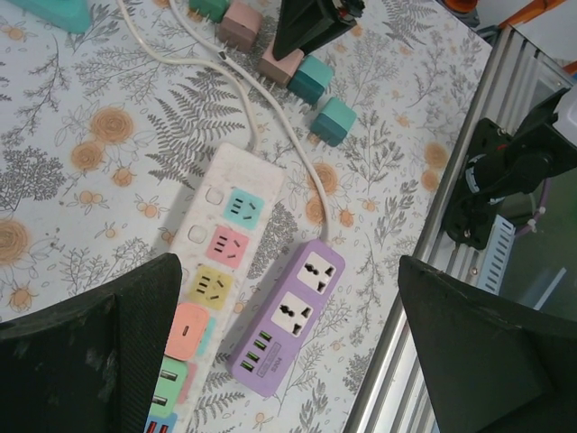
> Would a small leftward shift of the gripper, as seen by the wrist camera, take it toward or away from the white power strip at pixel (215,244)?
Toward.
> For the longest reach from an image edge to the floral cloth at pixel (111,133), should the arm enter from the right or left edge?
Right.
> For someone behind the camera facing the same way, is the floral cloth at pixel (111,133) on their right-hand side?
No.
